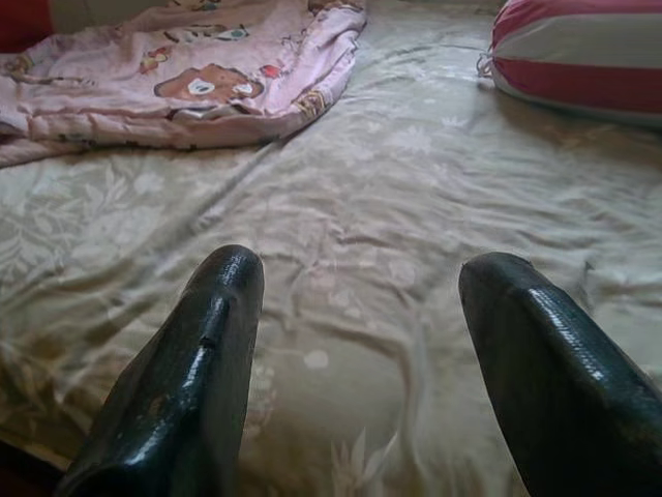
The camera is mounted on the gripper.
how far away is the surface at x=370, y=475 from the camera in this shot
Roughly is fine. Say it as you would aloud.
Thirty-three centimetres

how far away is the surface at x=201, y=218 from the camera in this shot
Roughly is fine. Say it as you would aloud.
Fifty-four centimetres

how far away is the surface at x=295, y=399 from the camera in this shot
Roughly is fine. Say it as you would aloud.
Thirty-seven centimetres

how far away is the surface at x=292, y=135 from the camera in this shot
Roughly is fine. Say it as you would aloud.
Seventy-two centimetres

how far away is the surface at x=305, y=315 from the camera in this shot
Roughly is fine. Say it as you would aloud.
Forty-three centimetres

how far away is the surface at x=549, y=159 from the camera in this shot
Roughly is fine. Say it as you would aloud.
Sixty-five centimetres

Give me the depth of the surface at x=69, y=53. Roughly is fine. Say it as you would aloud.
Ninety-two centimetres

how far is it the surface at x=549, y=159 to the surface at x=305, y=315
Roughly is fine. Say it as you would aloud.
Forty-eight centimetres

